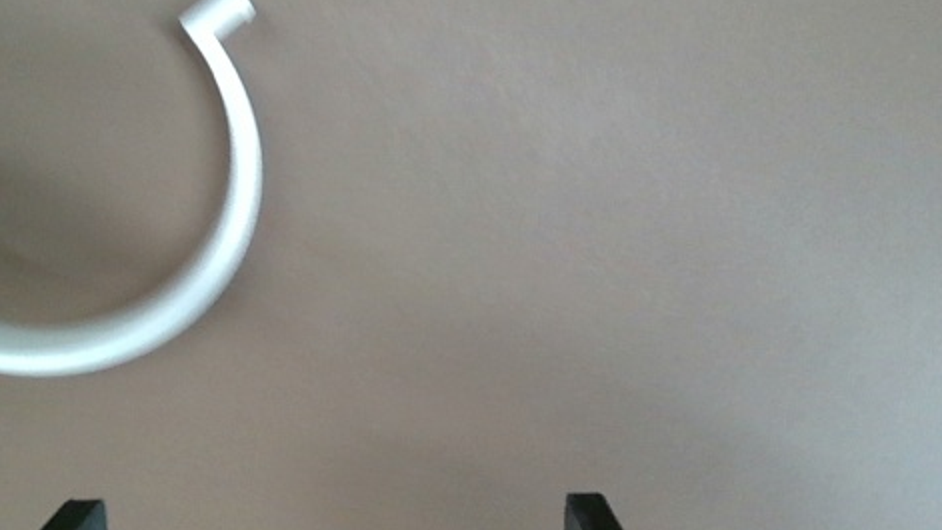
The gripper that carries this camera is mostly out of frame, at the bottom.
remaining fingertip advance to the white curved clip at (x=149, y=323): 14.0 centimeters.
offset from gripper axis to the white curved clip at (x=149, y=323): Left 8.4 centimeters, then up 1.0 centimeters.
